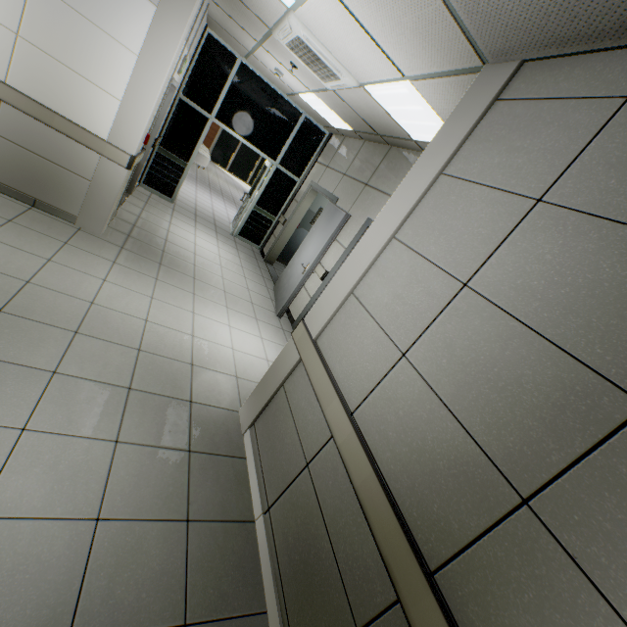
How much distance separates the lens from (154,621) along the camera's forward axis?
1523 mm

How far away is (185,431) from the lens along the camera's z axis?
249cm

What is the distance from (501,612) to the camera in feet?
3.42

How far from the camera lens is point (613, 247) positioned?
45.7 inches

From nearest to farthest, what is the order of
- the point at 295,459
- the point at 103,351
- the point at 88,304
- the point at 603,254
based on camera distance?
the point at 603,254 → the point at 295,459 → the point at 103,351 → the point at 88,304

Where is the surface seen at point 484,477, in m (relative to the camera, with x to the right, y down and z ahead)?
(0.67, 0.64, 1.22)

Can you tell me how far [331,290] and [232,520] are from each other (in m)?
1.78

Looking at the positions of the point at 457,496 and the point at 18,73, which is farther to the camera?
the point at 18,73

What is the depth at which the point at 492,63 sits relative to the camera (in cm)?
197

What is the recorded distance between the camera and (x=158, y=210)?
20.6ft

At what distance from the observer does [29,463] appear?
1740 mm

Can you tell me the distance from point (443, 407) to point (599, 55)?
1.81 m

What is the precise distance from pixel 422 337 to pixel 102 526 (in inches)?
79.4

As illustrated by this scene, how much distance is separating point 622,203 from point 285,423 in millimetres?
2232

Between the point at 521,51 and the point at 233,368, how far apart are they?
3.42 m

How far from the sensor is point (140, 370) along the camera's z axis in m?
2.72

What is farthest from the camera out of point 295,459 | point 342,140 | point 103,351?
point 342,140

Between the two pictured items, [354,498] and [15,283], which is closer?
[354,498]

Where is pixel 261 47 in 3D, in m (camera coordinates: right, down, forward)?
(-0.80, -4.08, 4.81)

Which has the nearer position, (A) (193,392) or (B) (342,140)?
(A) (193,392)

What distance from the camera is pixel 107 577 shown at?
155 centimetres

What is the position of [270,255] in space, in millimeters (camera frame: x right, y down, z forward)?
(-1037, -1418, 7625)

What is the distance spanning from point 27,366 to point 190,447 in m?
1.25
